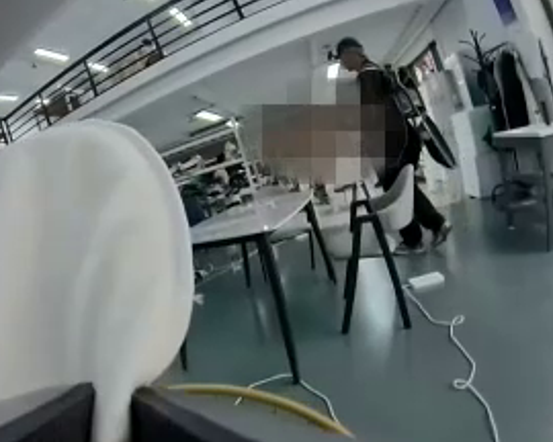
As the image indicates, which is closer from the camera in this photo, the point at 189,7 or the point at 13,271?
the point at 13,271

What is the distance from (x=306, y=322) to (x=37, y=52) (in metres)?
6.599

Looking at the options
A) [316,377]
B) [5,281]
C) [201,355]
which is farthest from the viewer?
[201,355]

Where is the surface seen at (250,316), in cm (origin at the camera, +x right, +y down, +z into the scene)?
(-14.5, 63.7, 209.9)

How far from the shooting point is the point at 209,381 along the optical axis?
4.612ft

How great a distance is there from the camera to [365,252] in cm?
165.3

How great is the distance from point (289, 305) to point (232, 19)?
3.539 meters

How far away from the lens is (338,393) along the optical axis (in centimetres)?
125.8

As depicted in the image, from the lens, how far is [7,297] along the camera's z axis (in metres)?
0.097

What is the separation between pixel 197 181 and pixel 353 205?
107.51 inches

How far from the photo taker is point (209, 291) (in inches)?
105.17

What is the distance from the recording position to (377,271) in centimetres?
246.2

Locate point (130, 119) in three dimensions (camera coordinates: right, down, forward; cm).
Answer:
(-206.5, -159.2, 421.1)

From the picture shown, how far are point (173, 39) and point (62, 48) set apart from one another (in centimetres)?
319.4

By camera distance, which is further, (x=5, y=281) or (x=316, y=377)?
(x=316, y=377)

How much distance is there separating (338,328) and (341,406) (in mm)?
612

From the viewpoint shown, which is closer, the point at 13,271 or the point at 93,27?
the point at 13,271

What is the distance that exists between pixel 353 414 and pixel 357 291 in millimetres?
1114

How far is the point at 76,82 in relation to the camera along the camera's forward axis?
417.2 centimetres

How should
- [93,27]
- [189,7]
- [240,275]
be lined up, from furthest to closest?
[93,27], [189,7], [240,275]

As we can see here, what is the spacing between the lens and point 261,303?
2261 millimetres

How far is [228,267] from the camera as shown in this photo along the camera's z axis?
3290 millimetres

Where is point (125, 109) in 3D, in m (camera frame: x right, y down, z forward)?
(-1.975, -1.641, 3.901)
